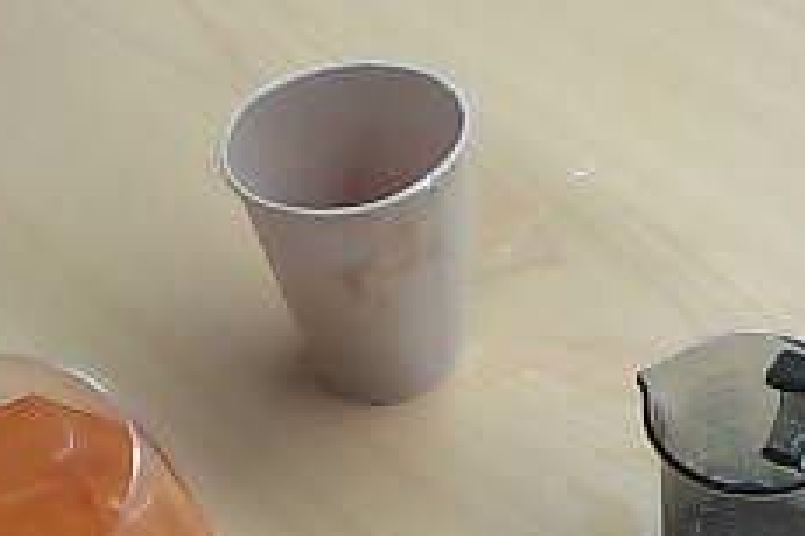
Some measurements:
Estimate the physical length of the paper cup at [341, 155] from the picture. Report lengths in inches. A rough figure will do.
4 inches
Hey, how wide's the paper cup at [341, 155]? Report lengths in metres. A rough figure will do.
0.06 metres
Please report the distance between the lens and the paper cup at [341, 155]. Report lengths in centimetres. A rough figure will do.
51 centimetres
